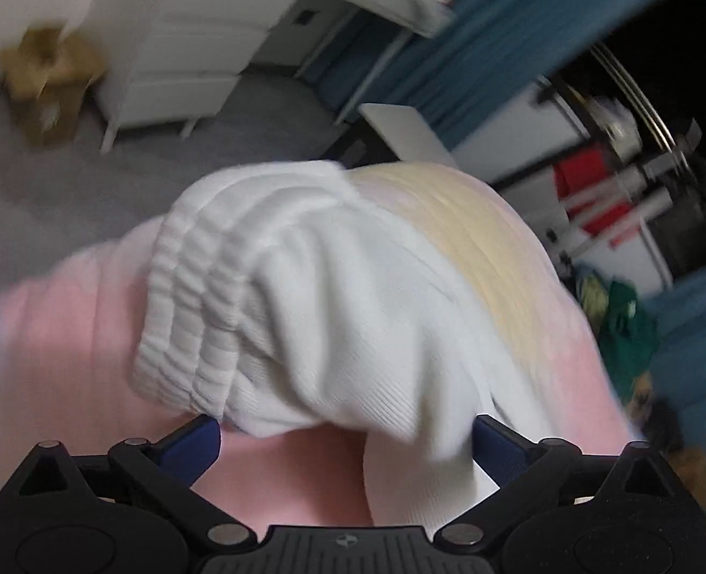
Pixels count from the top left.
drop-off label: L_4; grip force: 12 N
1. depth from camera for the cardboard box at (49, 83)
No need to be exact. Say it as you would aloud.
Sixty-eight centimetres.
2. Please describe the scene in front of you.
A piece of white ribbed fabric lies bunched up on soft pink and pale yellow bedding, with my gripper's two fingers at the bottom of the view. Behind it are a grey floor with white drawers and an open box, blue curtains, and a cluttered area on the right.
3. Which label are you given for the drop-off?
The label is L_4.
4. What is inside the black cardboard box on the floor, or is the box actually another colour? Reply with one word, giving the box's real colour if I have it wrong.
Brown
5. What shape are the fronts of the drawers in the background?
The drawer fronts are rectangular.
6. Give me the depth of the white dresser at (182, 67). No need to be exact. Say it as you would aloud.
Eighty-eight centimetres.
